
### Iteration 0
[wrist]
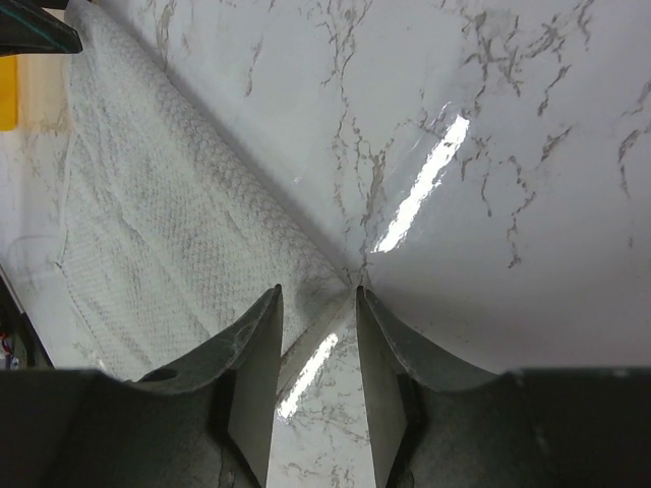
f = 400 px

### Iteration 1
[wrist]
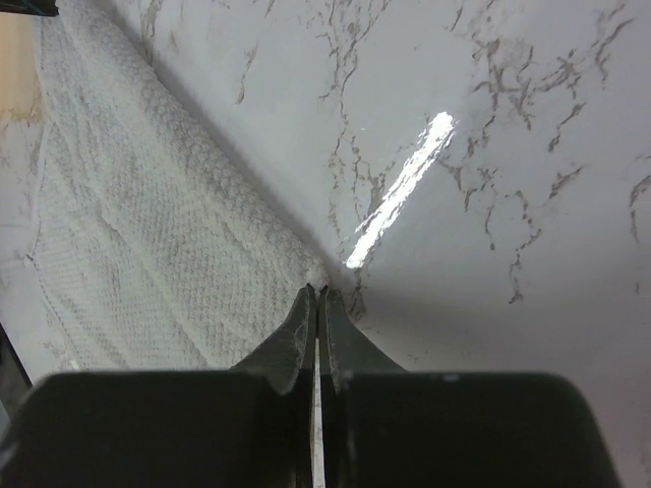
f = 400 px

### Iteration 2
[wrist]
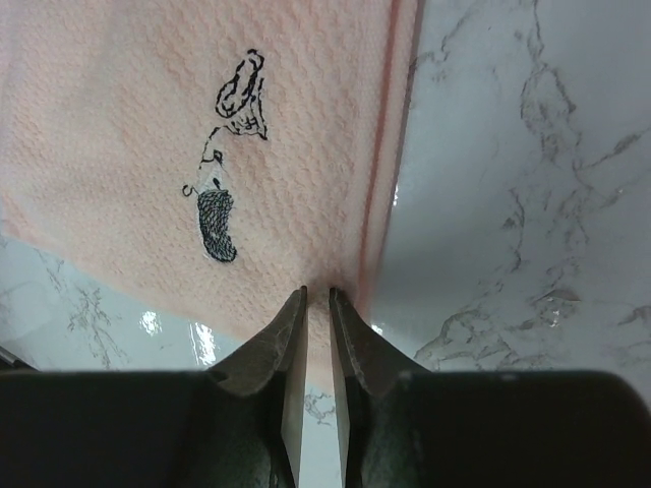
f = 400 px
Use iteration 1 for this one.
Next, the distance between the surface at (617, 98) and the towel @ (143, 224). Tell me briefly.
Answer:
Just about 20.9 cm.
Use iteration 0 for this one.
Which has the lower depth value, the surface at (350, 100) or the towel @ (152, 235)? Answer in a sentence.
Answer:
That's the surface at (350, 100).
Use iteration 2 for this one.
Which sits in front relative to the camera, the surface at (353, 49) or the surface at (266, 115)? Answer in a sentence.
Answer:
The surface at (353, 49) is in front.
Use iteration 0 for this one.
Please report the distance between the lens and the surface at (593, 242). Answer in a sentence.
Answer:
I'd estimate 10.2 cm.
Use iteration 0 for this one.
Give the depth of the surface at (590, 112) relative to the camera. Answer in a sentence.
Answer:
The camera is 9.7 cm from the surface at (590, 112).
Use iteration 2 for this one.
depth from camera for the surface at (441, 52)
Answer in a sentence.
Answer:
That's 10.1 cm.
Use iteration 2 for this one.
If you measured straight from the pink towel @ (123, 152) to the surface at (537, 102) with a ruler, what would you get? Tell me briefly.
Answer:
Just about 16.1 cm.
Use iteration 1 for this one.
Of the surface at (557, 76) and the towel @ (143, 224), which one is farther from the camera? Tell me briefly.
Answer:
The towel @ (143, 224), I'd say.
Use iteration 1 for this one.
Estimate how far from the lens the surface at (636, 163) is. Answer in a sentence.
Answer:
I'd say 9.1 cm.
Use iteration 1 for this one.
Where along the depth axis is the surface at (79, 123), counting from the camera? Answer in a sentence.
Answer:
I'd say 24.2 cm.
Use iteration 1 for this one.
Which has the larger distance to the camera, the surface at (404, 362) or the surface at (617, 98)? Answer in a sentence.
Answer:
The surface at (404, 362) is deeper.
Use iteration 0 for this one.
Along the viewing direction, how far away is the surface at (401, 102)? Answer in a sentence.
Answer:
It's roughly 12.9 cm from the lens.
